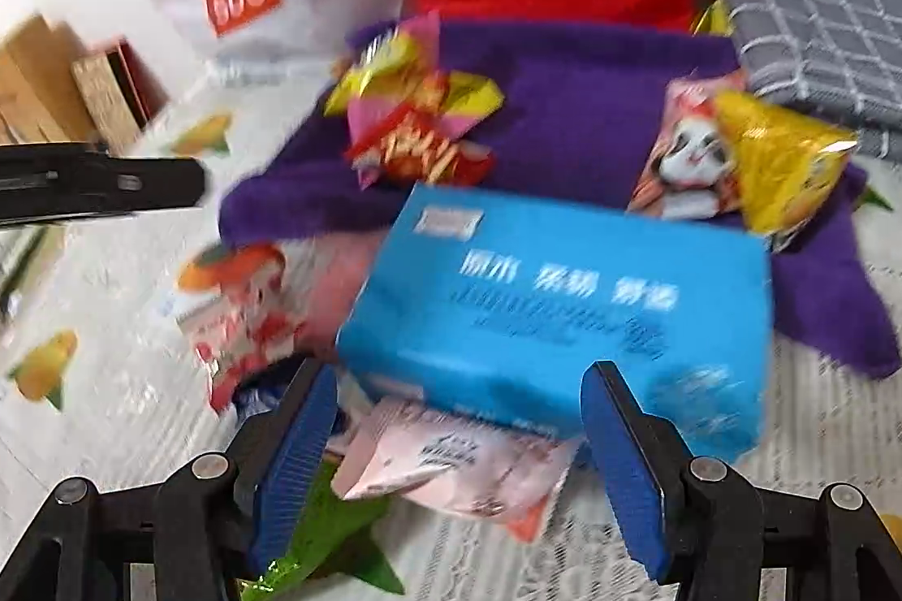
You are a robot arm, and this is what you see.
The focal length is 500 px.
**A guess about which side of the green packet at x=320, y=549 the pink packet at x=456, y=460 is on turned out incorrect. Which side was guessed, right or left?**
Left.

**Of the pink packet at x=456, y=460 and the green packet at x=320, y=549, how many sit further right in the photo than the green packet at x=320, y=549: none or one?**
One.

